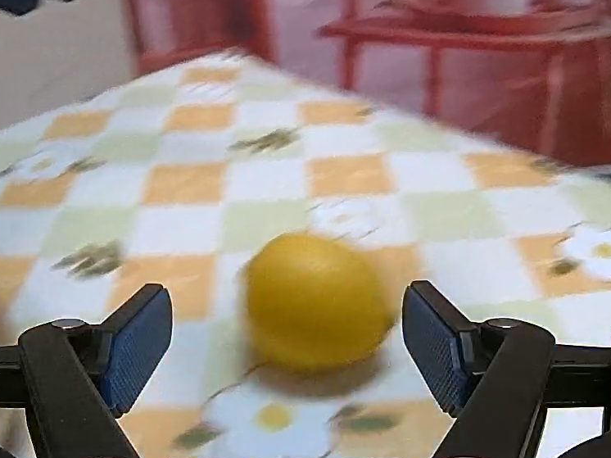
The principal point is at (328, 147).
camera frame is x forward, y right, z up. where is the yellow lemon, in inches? (8.9, 0.4, -2.2)
